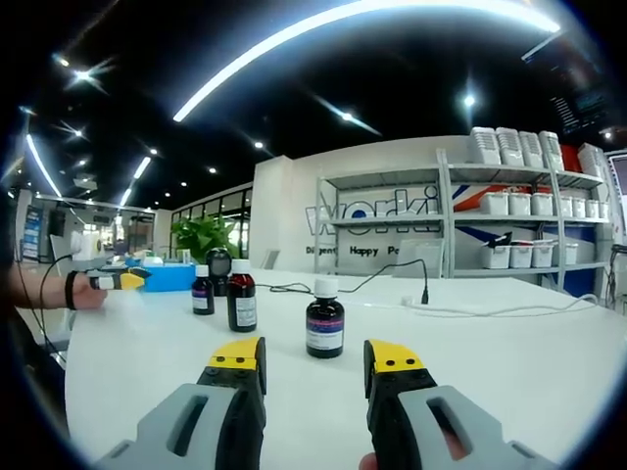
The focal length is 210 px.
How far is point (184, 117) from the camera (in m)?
1.91
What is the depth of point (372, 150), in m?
2.80
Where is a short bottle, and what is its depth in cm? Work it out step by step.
Location: (324, 321)
Endpoints: (306, 318), (344, 318)
Span in pixels = 344 - 306 = 38 px
True span ~ 4.4 cm
Depth = focal length * true span / span in pixels = 210 * 4.4 / 38 = 24.3 cm
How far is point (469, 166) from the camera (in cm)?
163.6
